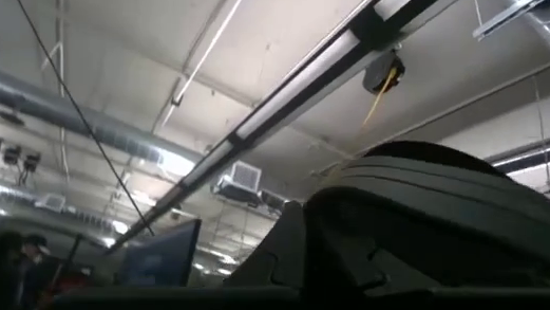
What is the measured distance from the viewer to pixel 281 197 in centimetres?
465.5

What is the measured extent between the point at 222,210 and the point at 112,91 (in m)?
2.54

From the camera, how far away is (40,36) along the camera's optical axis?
303.1 cm

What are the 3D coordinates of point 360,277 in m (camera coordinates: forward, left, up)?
(0.061, -0.015, -0.022)

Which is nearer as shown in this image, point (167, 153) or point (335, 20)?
point (335, 20)

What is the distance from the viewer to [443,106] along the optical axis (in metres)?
2.95

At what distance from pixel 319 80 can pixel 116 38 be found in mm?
2133

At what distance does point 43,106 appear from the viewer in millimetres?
3352

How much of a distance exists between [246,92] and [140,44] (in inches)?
39.24

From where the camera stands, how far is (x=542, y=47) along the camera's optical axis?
225.6 centimetres

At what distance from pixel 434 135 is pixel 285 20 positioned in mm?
1835

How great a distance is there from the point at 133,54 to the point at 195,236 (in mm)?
2642

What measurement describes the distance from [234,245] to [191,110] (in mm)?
2878

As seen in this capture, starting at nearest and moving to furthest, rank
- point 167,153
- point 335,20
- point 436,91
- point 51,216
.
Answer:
point 335,20 → point 436,91 → point 167,153 → point 51,216

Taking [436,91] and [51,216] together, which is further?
[51,216]

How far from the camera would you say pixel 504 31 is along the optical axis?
222.5 cm

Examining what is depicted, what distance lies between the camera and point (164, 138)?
4.18 meters

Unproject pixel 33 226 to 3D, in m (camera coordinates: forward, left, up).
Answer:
(4.965, 3.541, -1.052)

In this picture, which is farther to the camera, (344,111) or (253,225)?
(253,225)

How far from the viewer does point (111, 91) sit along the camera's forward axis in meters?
3.59

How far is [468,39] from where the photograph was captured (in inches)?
92.08

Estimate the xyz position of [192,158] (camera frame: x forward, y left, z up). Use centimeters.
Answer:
(407.1, 97.7, -3.8)

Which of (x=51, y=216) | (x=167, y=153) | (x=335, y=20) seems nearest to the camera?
(x=335, y=20)
